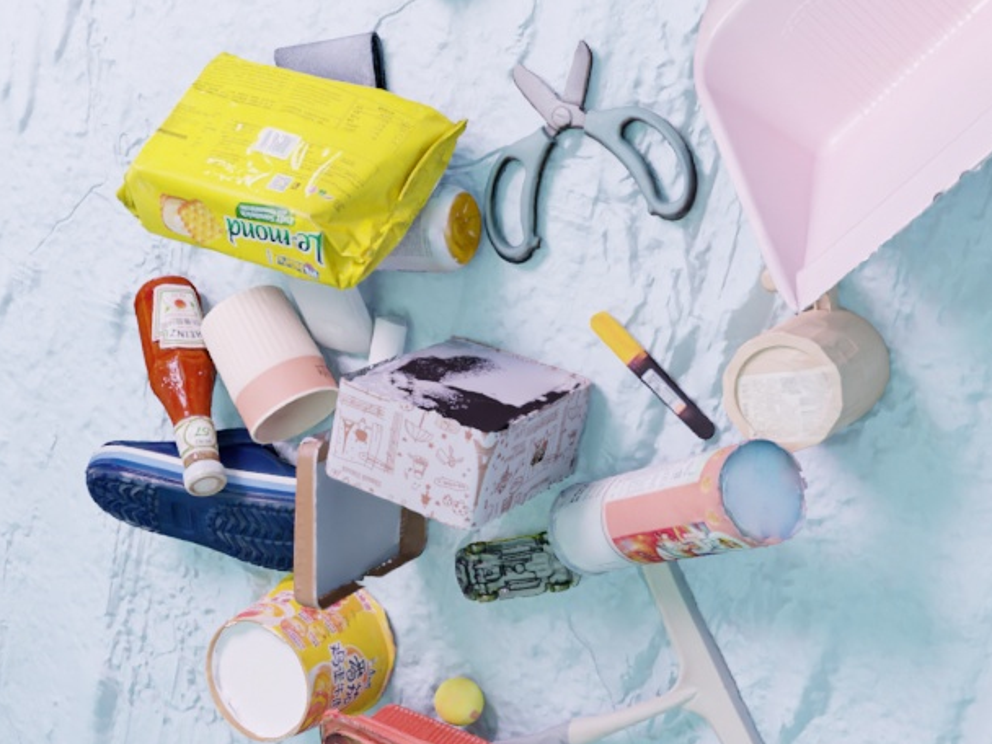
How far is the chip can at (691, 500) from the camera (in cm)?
102.3
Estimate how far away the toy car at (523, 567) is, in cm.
117.6
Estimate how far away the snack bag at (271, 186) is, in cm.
112.1
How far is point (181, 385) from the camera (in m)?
1.220
